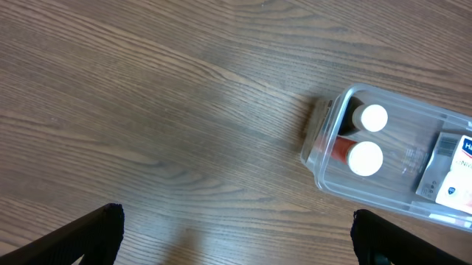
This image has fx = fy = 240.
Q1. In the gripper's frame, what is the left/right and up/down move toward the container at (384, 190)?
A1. Right 24.3 cm, down 18.5 cm.

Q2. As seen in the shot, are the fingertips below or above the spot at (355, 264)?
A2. Above.

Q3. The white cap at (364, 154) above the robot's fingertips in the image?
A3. Yes.

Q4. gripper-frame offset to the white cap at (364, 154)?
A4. Right 12.4 cm, down 4.8 cm, forward 12.8 cm.

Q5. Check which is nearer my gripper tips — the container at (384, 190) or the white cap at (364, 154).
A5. The white cap.

